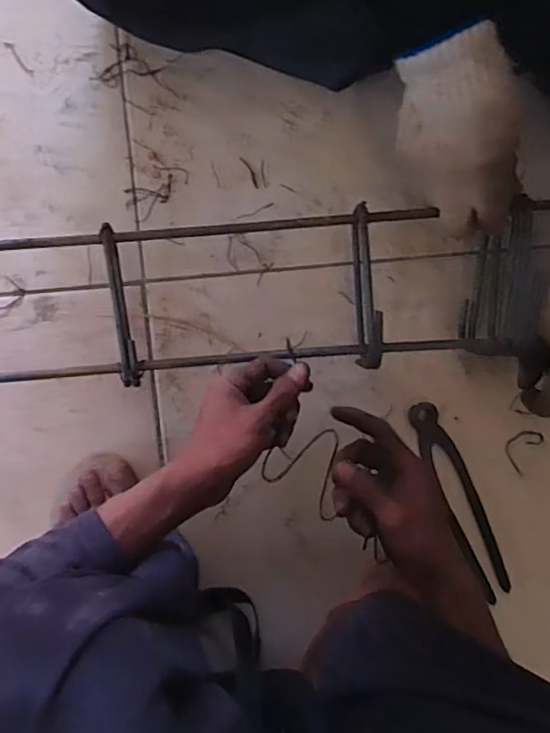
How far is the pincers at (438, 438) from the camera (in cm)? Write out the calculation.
Edge pixels: (412, 406), (496, 602)
Physical size ≈ 22.2 cm
Size in pixels = √((496 - 412)² + (602 - 406)²) = 213 px
Focal length ≈ 570 px
Depth = focal length × physical size / size in pixels = 570 × 22.2 / 213 = 59.4 cm
